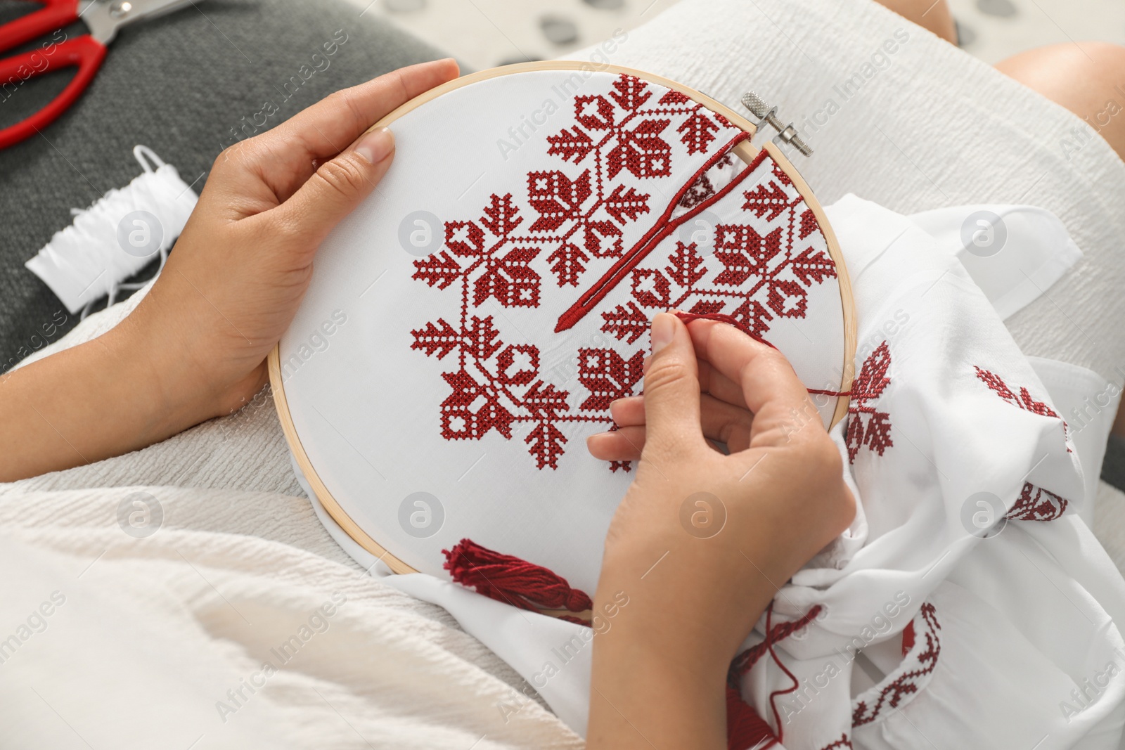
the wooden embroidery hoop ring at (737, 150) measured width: 18.3 cm
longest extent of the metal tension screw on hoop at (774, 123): 3.0 cm
